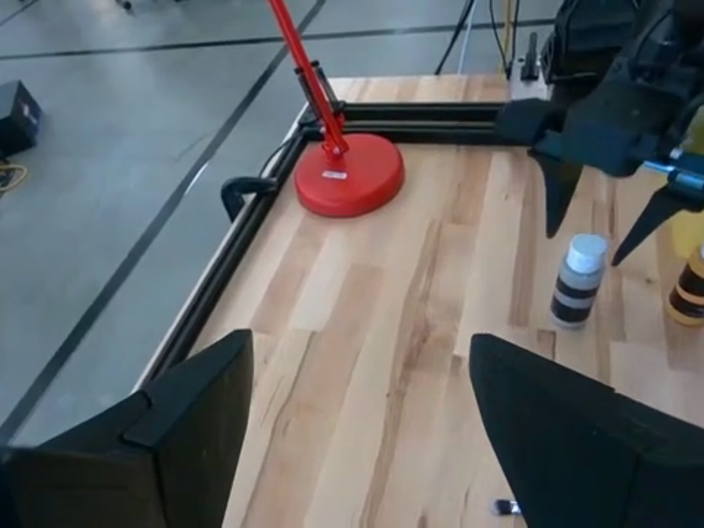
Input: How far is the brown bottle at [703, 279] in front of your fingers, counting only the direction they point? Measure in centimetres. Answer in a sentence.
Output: The approach-axis offset between the TCP and the brown bottle at [703, 279] is 25.7 centimetres.
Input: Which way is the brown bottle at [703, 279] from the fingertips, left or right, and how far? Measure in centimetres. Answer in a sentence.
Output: The lateral move that lines the hand up with the brown bottle at [703, 279] is 29.8 centimetres right.
